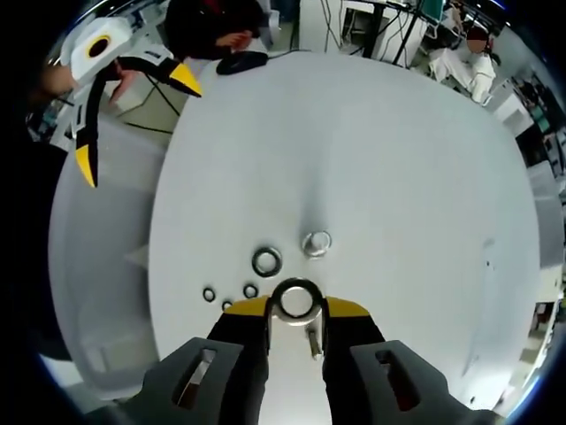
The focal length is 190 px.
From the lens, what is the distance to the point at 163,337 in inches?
7.38

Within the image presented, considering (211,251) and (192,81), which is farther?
(211,251)

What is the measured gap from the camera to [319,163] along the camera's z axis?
23.7 cm

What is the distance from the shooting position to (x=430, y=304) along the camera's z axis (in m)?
0.190

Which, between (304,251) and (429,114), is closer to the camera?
(304,251)

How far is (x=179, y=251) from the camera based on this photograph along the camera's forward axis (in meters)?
0.217

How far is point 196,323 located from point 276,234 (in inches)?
6.32

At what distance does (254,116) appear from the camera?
0.259 meters

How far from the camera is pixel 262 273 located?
209 mm

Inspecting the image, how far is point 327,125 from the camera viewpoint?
0.252 meters

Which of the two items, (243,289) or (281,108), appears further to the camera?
(281,108)

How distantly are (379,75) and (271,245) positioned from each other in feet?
1.338

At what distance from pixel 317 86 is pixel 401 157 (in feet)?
0.619

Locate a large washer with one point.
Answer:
(295,299)

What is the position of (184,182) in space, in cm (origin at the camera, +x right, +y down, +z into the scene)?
(-15.1, -4.9, 23.8)

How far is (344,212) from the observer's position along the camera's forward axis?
22.2 cm

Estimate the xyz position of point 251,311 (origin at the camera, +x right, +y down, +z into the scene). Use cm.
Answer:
(-1.9, 4.6, 8.3)

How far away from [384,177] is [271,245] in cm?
17.5
